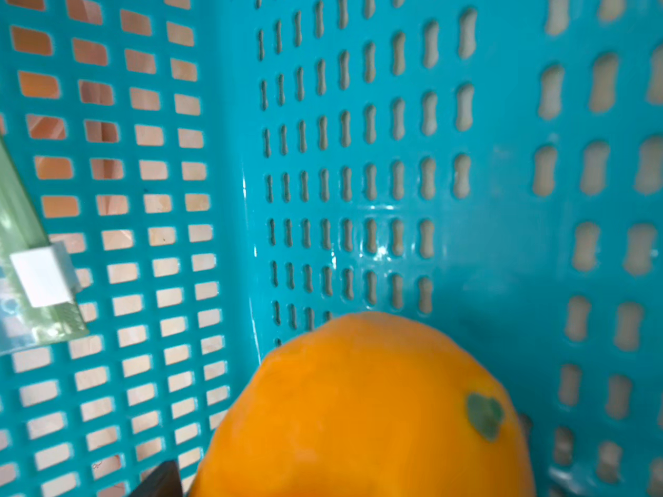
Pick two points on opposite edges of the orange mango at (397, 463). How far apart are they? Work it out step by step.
True size: about 6.6 cm
Opposite edges: (201, 463), (529, 463)
Size in the image = 529 - 201 = 328 px
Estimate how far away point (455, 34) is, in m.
0.081
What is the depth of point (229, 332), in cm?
14.0
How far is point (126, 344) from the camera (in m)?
0.121
